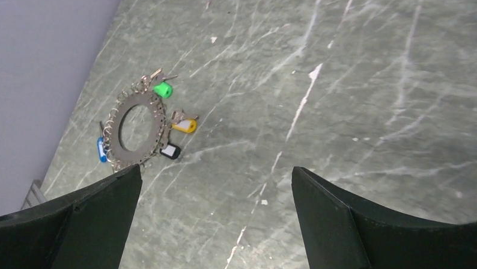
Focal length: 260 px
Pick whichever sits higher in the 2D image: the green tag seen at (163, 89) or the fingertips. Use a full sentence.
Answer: In the 2D image, the green tag seen at (163, 89) appears higher than the fingertips.
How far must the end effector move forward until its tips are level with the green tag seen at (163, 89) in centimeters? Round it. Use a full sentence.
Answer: The forward distance from the fingertips along the tool axis to the green tag seen at (163, 89) is 27 cm.
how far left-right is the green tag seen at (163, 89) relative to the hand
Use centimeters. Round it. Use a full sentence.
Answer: For the fingers to line up with the green tag seen at (163, 89), the hand should shift 10 cm left.
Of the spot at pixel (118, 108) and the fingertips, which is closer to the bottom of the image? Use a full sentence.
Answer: The fingertips are closer to the bottom edge than the spot at pixel (118, 108).
